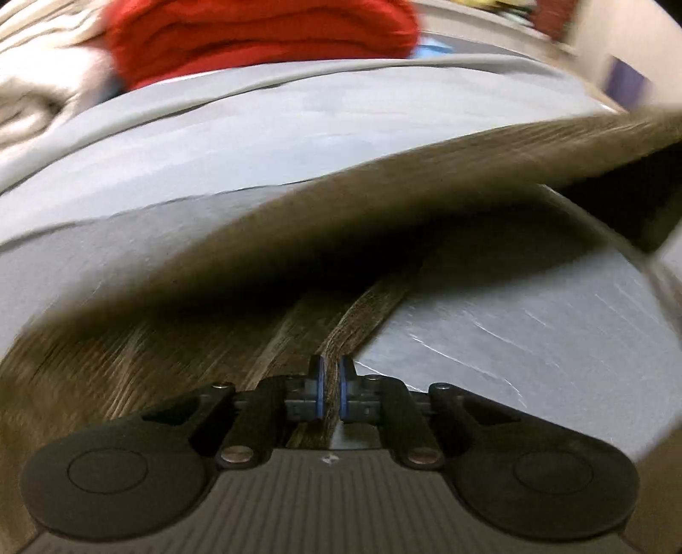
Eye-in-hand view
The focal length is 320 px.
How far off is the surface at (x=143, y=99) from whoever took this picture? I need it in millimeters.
349
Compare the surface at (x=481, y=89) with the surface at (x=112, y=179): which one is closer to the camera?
surface at (x=112, y=179)
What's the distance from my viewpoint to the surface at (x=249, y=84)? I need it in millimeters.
391
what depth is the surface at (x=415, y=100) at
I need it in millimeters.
397
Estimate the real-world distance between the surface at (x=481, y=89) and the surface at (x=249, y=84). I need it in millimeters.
396
